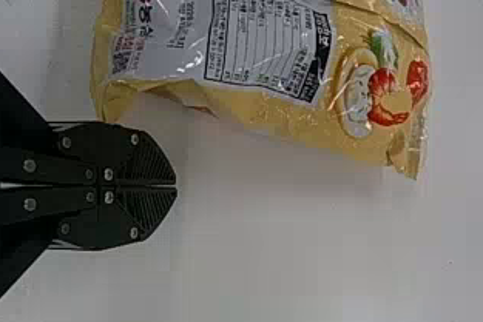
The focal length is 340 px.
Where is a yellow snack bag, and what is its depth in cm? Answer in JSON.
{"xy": [307, 68], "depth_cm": 18.4}
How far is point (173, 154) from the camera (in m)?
0.210
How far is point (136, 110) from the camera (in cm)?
20.5
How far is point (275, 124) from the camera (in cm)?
19.5
